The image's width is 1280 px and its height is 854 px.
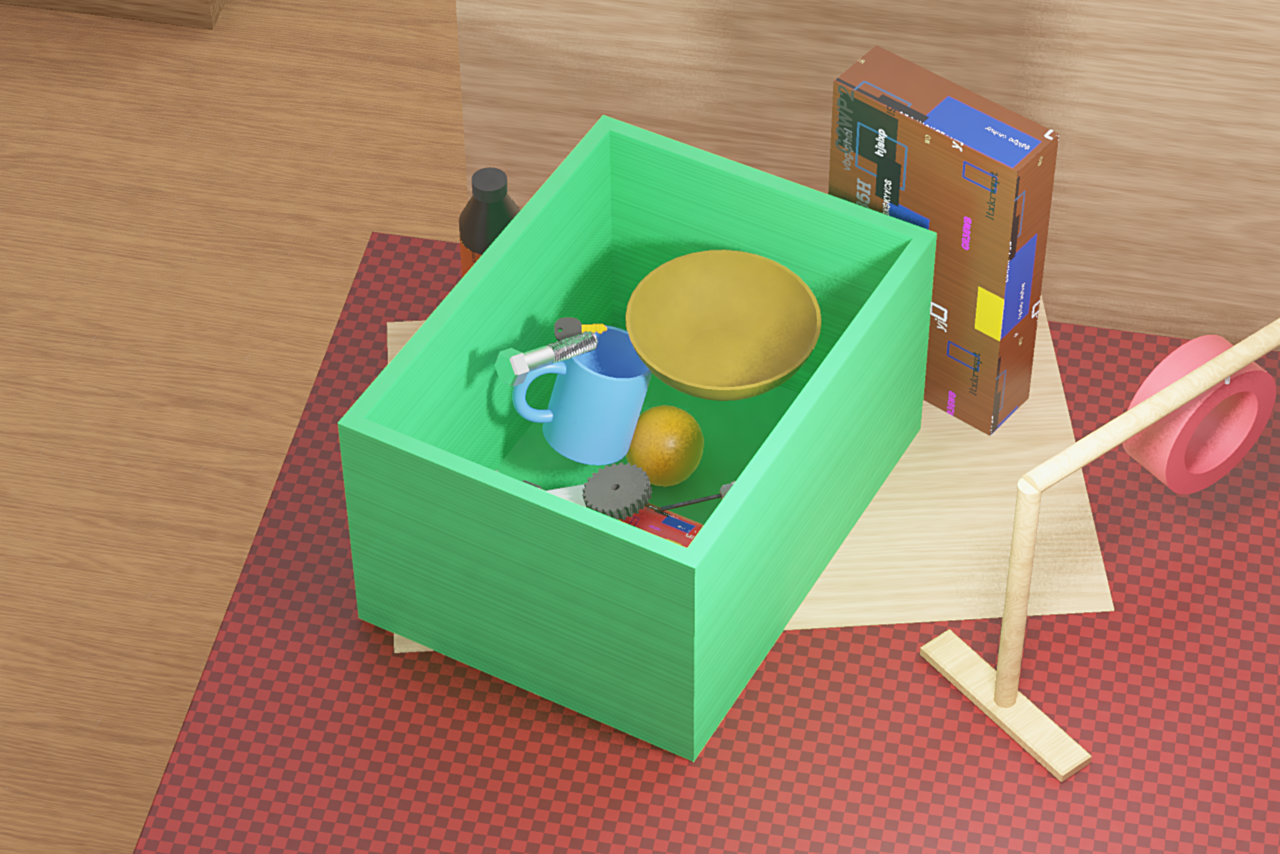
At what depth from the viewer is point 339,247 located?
388.8cm

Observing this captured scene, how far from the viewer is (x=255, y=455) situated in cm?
364.3

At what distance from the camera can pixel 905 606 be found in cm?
251.0

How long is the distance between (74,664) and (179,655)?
11.3cm

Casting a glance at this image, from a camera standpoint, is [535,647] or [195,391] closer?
[535,647]

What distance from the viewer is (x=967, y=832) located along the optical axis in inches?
92.76

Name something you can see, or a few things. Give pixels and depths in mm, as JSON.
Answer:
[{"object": "gear", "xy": [617, 491], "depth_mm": 2477}]

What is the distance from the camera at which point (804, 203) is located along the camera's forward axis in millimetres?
2521

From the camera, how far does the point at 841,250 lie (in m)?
2.535

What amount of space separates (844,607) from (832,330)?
24.0cm

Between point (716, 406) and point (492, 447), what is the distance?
200mm

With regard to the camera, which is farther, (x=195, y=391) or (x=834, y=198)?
(x=195, y=391)

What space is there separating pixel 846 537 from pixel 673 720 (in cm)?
26.4

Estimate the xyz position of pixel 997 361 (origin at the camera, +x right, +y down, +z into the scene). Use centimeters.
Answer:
(29.0, -5.3, 257.6)

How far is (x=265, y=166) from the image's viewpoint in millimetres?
3994

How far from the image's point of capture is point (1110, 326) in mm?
3210

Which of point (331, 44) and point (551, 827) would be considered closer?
point (551, 827)

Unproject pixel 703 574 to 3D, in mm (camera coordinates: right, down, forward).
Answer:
(45, 105, 2267)
